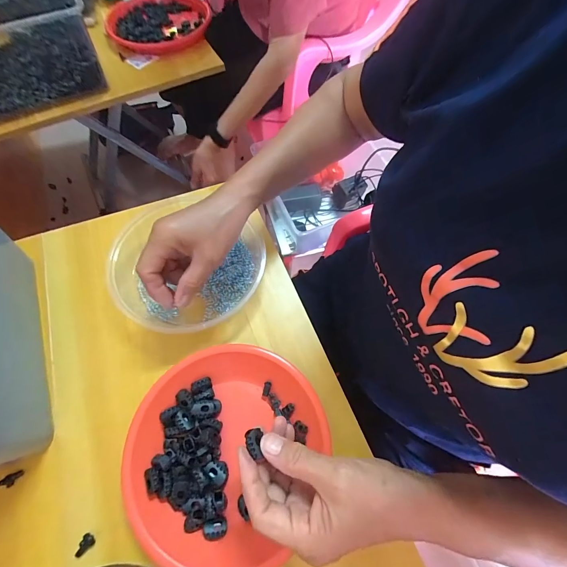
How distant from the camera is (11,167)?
3.307ft

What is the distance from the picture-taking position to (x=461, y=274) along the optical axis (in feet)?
0.626

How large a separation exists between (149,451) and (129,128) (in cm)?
112.8

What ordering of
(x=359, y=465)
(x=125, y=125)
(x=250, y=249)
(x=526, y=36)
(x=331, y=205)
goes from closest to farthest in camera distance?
(x=526, y=36), (x=359, y=465), (x=250, y=249), (x=331, y=205), (x=125, y=125)

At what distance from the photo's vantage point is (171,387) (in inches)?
12.74

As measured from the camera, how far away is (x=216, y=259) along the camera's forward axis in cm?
30.0

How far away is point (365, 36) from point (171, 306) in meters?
0.797

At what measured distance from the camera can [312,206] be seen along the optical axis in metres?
0.859

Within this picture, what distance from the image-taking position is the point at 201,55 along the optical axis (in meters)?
0.676

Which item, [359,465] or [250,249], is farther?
[250,249]

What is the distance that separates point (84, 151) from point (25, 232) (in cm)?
39.1

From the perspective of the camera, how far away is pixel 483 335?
18.6 cm

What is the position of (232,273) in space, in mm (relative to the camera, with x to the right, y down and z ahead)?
(-67, -13, 388)

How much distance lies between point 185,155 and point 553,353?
1.271m

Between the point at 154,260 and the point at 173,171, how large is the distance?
0.857m

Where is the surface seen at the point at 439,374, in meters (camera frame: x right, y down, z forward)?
(0.119, 0.069, 0.233)

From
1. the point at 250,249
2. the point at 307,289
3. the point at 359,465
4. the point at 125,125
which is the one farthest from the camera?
the point at 125,125

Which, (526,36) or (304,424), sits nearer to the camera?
(526,36)

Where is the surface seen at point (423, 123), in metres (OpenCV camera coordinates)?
(0.091, -0.105, 0.193)

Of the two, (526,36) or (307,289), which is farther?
(307,289)

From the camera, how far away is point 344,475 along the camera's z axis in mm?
219

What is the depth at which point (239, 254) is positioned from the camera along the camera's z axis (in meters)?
0.400

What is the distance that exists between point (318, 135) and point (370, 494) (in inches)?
13.45
